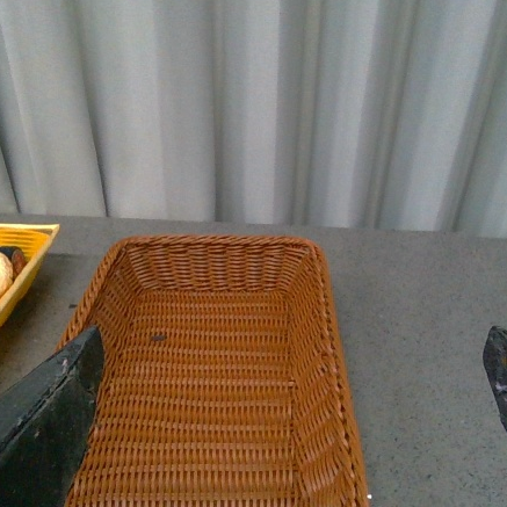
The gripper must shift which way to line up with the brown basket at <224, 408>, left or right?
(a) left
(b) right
(a)
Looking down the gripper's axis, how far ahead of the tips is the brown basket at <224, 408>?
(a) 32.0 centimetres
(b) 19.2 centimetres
(b)
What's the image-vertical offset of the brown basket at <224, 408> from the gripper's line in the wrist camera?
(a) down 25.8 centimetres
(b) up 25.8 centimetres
(a)
